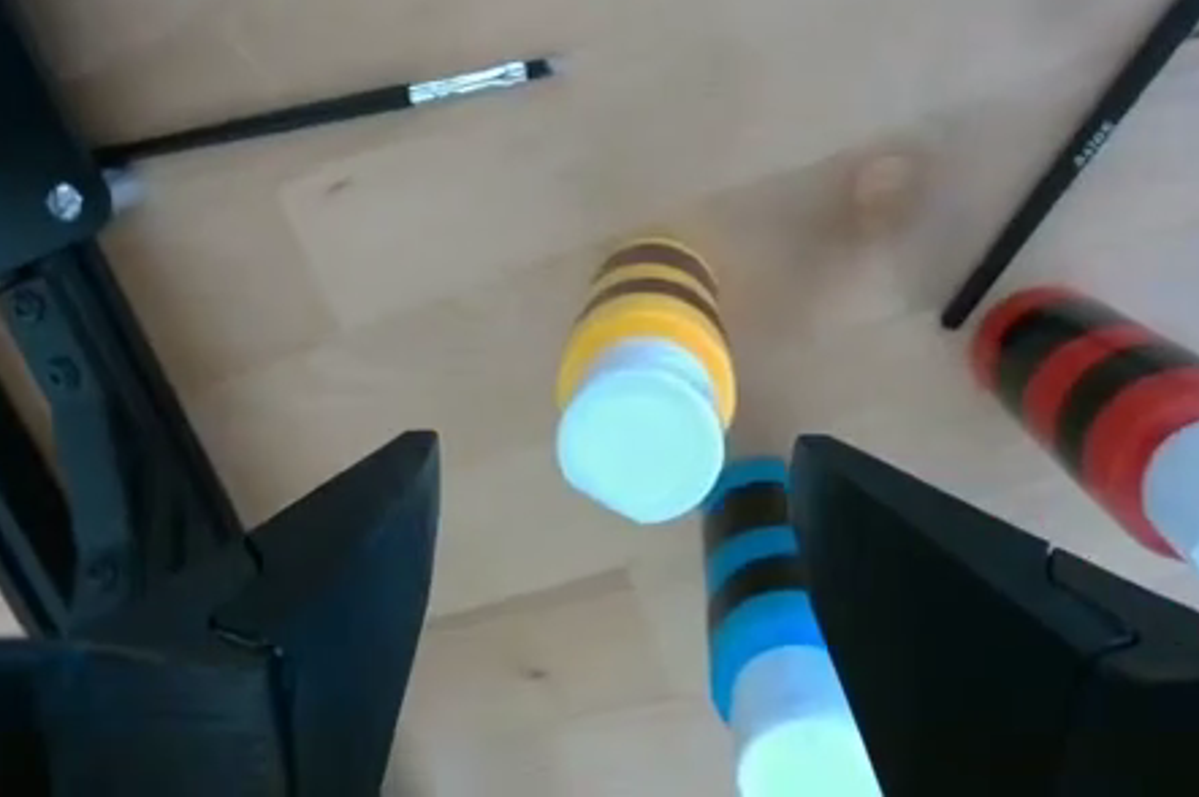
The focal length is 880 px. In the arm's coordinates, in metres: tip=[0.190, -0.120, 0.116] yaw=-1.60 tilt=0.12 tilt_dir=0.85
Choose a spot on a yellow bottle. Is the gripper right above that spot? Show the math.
Yellow bottle: at (644, 378)
Going straight down, the gripper lands at: (614, 378)
Offset right in the picture ≈ 0.005 m
Offset up in the picture ≈ 0.001 m
Picture right, in the arm's axes = (cos(yaw), sin(yaw)) = (cos(-1.60), sin(-1.60)) = (-0.029, -1.000)
Picture up, in the arm's axes = (-sin(yaw), cos(yaw)) = (1.000, -0.029)
Move = offset right · picture right + offset up · picture up = 0.005 · (-0.029, -1.000) + 0.001 · (1.000, -0.029) = (0.001, -0.005) m
Goal = tip + move = (0.190, -0.120) + (0.001, -0.005) = (0.191, -0.125) m
Length of the move = √(0.001² + (-0.005)²) = 0.005 m
Lined up (within 0.02 m)? 0.005 < 0.02, so yes
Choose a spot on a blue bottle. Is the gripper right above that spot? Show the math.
Blue bottle: at (763, 608)
Going straight down, the gripper lands at: (614, 378)
Offset right in the picture ≈ 0.032 m
Offset up in the picture ≈ -0.059 m
Picture right, in the arm's axes = (cos(yaw), sin(yaw)) = (cos(-1.60), sin(-1.60)) = (-0.029, -1.000)
Picture up, in the arm's axes = (-sin(yaw), cos(yaw)) = (1.000, -0.029)
Move = offset right · picture right + offset up · picture up = 0.032 · (-0.029, -1.000) + (-0.059) · (1.000, -0.029) = (-0.060, -0.030) m
Goal = tip + move = (0.190, -0.120) + (-0.060, -0.030) = (0.130, -0.150) m
Length of the move = √((-0.060)² + (-0.030)²) = 0.067 m
Lined up (within 0.02 m)? 0.067 ≥ 0.02, so no
